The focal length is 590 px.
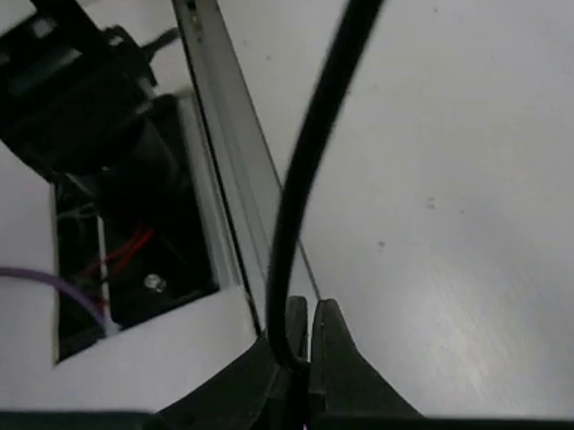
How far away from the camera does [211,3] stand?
0.594m

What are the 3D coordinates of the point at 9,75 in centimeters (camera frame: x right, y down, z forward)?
(-13.8, -7.0, 30.7)

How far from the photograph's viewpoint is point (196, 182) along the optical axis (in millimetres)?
425

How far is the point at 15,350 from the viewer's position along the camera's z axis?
0.390m

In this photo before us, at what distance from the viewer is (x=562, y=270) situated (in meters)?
0.303

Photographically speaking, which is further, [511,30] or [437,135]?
[511,30]

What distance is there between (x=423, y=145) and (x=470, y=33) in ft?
0.371

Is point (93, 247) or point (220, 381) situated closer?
point (220, 381)

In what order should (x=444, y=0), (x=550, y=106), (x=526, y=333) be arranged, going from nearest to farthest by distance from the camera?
(x=526, y=333) < (x=550, y=106) < (x=444, y=0)

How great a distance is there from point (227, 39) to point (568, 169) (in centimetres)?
32.7

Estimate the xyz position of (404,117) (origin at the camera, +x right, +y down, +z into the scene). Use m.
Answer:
(0.082, -0.068, 0.405)

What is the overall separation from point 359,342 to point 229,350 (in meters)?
0.074

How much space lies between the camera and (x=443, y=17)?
454 millimetres

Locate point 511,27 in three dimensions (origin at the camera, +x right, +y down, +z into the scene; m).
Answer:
(0.166, -0.138, 0.424)

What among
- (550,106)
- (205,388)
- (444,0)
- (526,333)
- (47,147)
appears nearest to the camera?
(205,388)

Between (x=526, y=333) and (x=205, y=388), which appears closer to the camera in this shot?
(x=205, y=388)

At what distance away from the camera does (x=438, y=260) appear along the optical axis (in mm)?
331

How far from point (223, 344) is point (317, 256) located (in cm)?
7.7

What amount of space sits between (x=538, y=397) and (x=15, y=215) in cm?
39.5

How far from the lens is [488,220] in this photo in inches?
13.21

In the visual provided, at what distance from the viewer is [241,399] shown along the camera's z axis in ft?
0.271

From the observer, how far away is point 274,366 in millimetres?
98

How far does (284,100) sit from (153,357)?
216 millimetres
